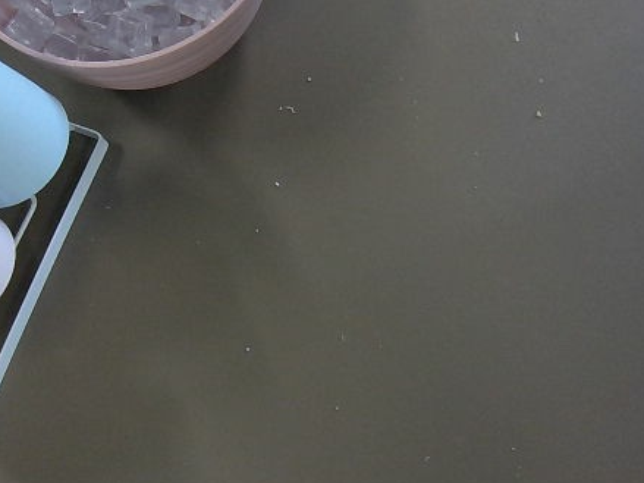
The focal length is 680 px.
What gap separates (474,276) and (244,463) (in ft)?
0.60

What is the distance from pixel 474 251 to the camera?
1.437ft

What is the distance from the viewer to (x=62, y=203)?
0.45 m

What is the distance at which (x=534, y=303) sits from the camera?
42.9 centimetres

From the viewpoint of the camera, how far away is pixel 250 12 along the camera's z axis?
410 millimetres

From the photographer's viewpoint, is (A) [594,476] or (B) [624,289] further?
(B) [624,289]

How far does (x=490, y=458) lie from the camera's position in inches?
15.96

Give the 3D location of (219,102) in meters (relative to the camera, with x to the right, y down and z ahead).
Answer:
(-0.071, -0.097, 0.470)

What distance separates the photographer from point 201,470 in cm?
40.8

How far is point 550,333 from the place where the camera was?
0.42 metres

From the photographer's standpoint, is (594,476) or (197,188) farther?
(197,188)

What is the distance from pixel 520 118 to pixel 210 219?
217mm

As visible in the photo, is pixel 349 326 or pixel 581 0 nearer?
pixel 349 326

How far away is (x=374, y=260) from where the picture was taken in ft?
1.44

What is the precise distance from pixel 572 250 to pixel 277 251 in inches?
7.36

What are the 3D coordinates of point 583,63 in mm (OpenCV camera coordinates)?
(178, -121, 470)

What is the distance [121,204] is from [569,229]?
29.3 centimetres

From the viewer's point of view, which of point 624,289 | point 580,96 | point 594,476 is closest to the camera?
point 594,476

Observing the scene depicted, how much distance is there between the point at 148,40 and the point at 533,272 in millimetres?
282

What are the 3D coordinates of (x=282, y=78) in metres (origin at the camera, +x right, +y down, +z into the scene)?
(-0.028, -0.113, 0.474)

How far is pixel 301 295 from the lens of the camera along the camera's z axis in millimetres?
434

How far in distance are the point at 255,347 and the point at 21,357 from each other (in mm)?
150

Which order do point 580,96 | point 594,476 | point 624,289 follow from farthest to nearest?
point 580,96
point 624,289
point 594,476
